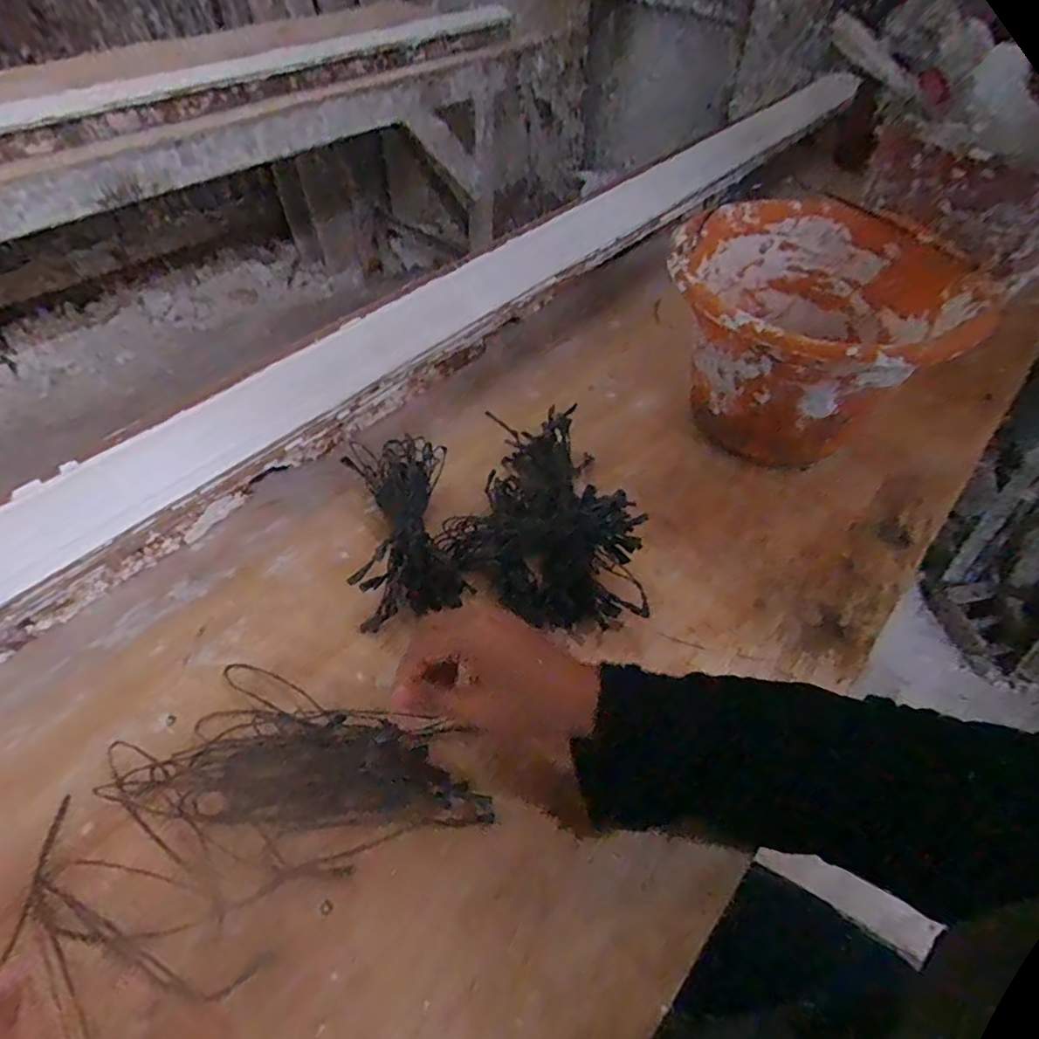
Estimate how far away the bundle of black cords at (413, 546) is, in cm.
50.5
